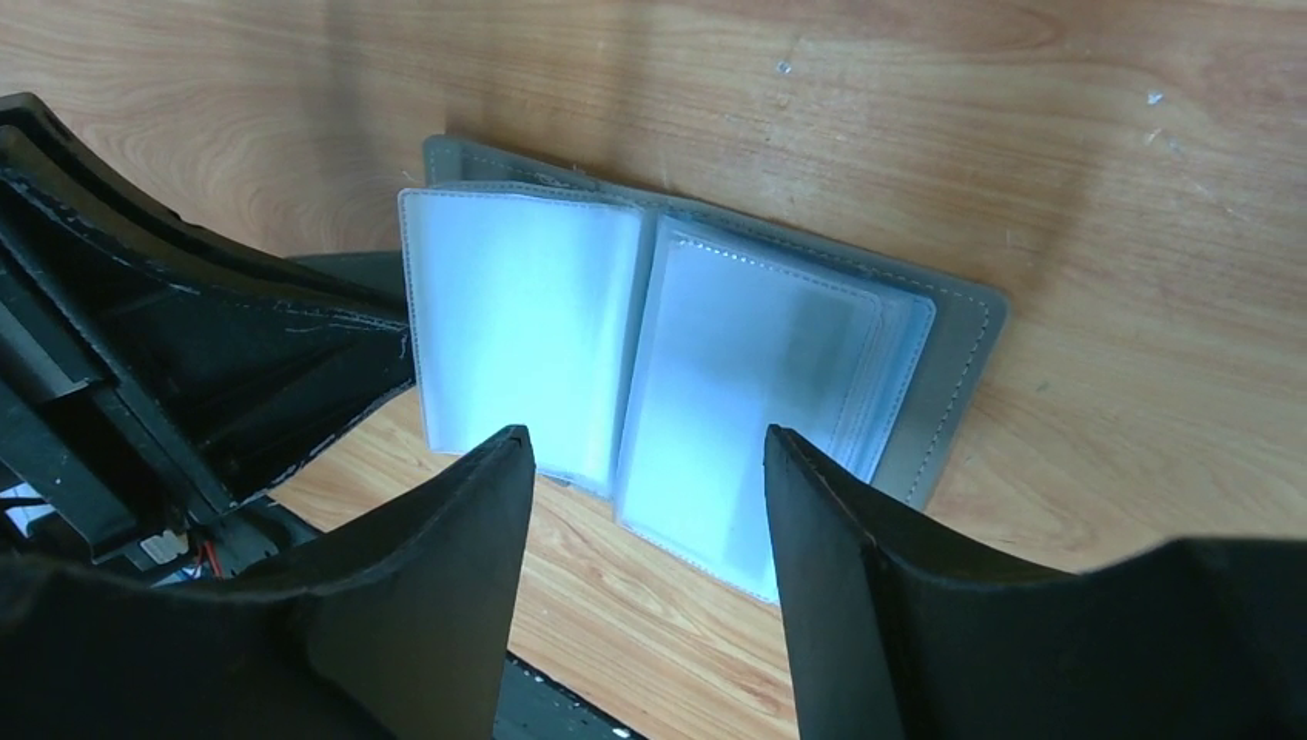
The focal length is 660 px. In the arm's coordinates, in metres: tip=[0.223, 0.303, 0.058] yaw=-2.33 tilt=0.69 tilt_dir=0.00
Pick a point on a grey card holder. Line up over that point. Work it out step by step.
Grey card holder: pixel (641, 322)
Going straight down, the gripper lands at: (675, 401)
Offset right in the image ≈ -0.011 m
Offset up in the image ≈ 0.019 m
Image right, in the arm's axes = (cos(yaw), sin(yaw)) = (cos(-2.33), sin(-2.33)) = (-0.688, -0.725)
Image up, in the arm's axes = (-sin(yaw), cos(yaw)) = (0.725, -0.688)
Move = offset right × image right + offset up × image up = -0.011 × (-0.688, -0.725) + 0.019 × (0.725, -0.688) = (0.021, -0.005) m
Goal = tip + move = (0.223, 0.303) + (0.021, -0.005) = (0.244, 0.298) m
Distance to move = √(0.021² + (-0.005)²) = 0.022 m
Lined up before moving (within 0.02 m)? 0.022 ≥ 0.02, so no
